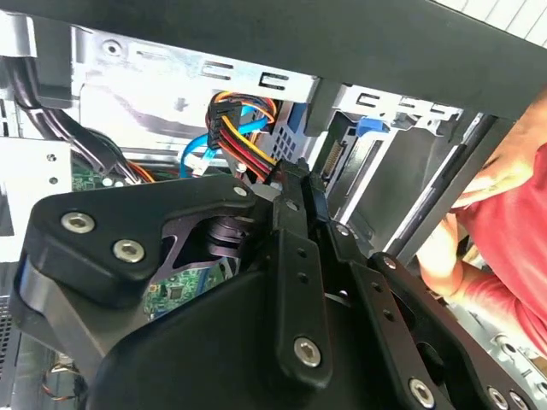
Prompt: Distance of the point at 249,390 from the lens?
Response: The range from the camera to the point at 249,390 is 6.1cm.

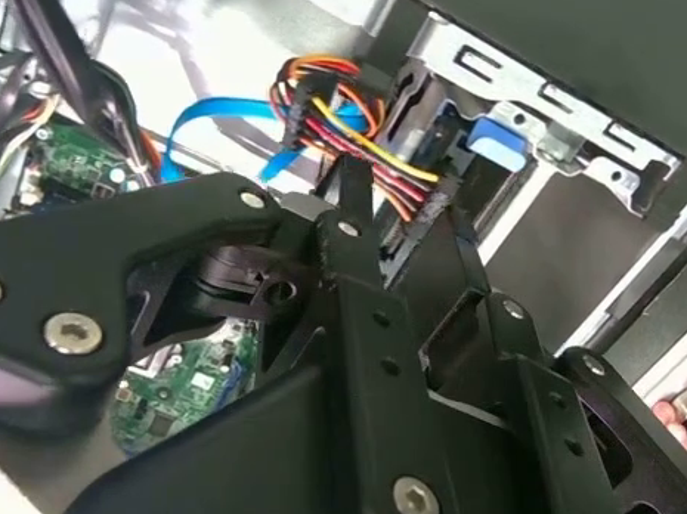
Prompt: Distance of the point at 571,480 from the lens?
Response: The range from the camera to the point at 571,480 is 7.9cm.

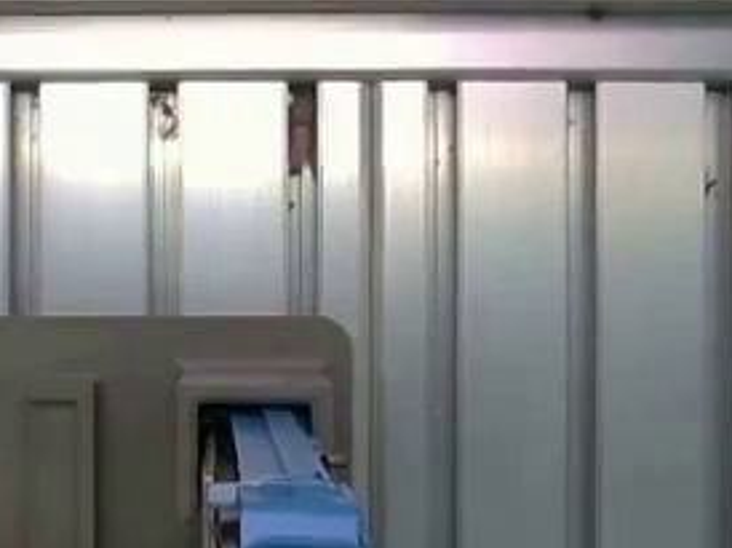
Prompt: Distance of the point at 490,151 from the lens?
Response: The range from the camera to the point at 490,151 is 31.1cm.

